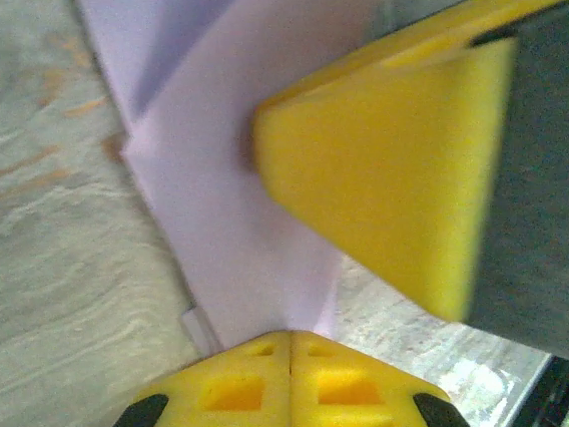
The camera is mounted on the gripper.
depth of the spot at <346, 375>

7 cm, roughly.

depth of the spot at <216, 26>

7 cm, roughly.

depth of the spot at <378, 119>

5 cm, roughly.

